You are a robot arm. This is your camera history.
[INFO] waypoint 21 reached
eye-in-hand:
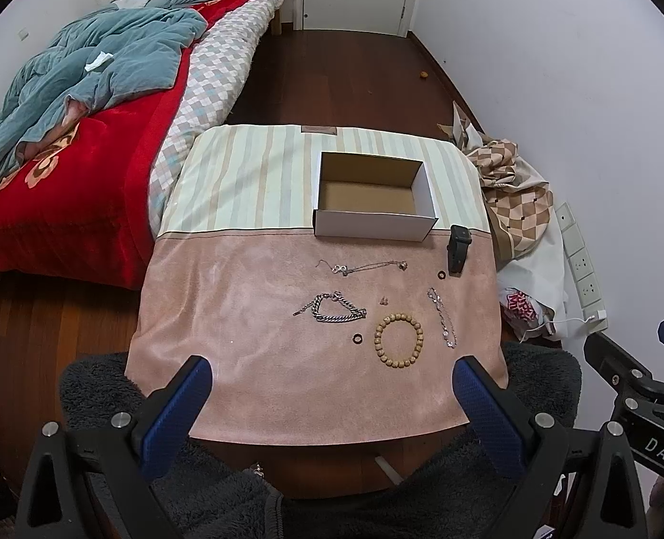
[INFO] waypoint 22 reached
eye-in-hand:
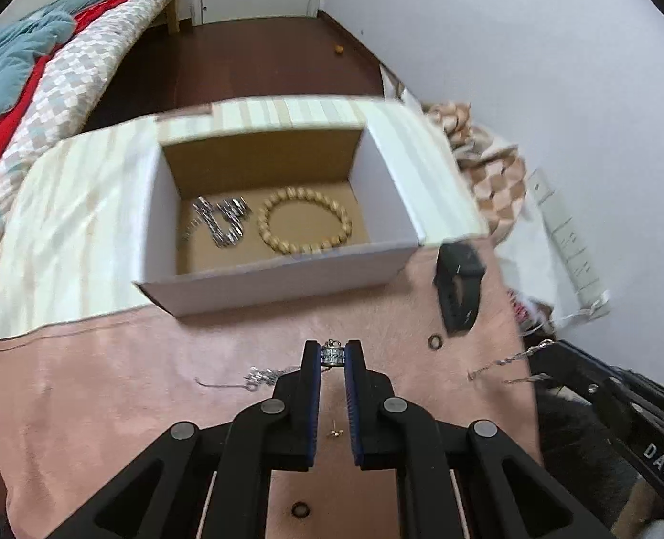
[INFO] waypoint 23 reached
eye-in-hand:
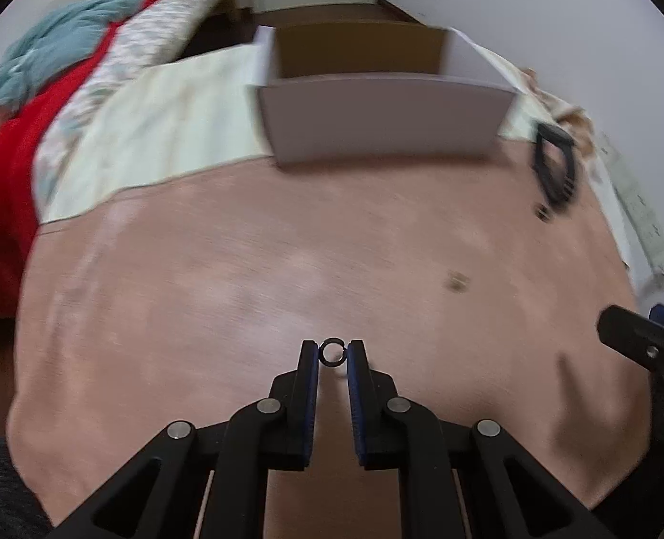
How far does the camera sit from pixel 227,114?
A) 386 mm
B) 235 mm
B) 235 mm

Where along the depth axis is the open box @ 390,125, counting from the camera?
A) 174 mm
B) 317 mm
A) 174 mm

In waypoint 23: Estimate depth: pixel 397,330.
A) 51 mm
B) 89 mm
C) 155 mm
C) 155 mm

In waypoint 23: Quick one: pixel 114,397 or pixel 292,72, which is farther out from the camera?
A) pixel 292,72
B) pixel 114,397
A) pixel 292,72

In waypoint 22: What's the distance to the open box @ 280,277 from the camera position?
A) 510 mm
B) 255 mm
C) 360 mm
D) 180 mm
D) 180 mm

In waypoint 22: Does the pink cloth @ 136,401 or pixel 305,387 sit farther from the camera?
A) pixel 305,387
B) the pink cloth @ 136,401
B) the pink cloth @ 136,401

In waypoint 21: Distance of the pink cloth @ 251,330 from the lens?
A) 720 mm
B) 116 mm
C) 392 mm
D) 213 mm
C) 392 mm

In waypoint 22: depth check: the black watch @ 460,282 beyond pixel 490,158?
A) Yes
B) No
B) No

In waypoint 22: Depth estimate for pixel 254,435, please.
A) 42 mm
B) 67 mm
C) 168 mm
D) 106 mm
B) 67 mm

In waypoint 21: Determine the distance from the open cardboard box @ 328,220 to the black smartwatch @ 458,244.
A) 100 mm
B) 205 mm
B) 205 mm

